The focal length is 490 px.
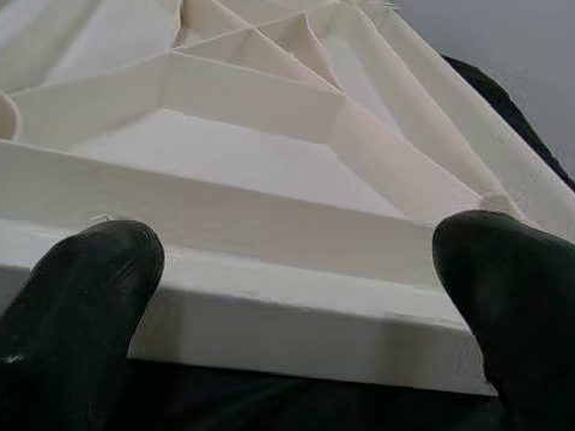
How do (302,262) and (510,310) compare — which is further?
(302,262)

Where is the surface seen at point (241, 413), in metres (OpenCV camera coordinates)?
(-0.012, 0.051, 0.127)

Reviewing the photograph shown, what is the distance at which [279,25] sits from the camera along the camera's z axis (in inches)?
12.08

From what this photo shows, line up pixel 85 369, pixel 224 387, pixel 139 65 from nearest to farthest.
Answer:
pixel 85 369, pixel 224 387, pixel 139 65

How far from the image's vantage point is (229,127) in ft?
0.758

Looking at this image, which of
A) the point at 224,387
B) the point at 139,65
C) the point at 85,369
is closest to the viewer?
the point at 85,369

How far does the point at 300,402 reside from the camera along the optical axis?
5.30 inches

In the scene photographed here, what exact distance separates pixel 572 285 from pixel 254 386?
0.287ft

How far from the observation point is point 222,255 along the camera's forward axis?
0.142m

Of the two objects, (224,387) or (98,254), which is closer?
(98,254)

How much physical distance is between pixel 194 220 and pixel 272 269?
2.7 centimetres

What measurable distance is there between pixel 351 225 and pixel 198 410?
6.4cm

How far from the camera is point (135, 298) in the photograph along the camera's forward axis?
0.273 feet

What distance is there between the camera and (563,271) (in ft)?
0.236

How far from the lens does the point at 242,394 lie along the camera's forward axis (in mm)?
130

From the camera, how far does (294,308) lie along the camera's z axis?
0.399 feet

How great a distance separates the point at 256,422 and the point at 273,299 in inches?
1.33

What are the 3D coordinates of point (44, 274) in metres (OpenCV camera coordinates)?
(-0.035, 0.009, 0.069)

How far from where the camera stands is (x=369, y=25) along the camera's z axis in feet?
1.309

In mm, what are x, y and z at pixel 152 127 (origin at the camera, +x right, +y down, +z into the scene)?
(-58, -38, 205)

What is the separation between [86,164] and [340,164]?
133mm

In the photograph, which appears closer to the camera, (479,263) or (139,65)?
(479,263)

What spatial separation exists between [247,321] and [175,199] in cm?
4.0
